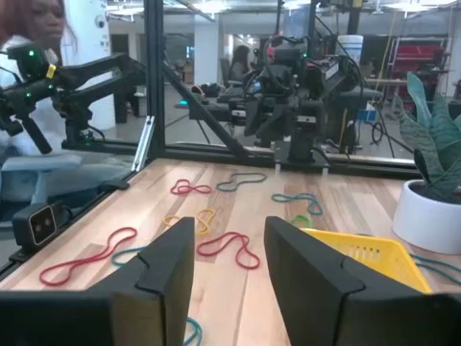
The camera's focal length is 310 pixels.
Which vertical edge of the frame is not the closest one to the white plant pot @ [435, 225], left or right?
a: right b: left
b
Which way, left or right, should the robot turn its wrist to bring the white plant pot @ [435, 225] to the middle of the picture?
a: left b: right
b
On a centred gripper, which side is a bumper pad against the yellow bin @ [379, 253] least needed, left or right?
a: left b: right
a
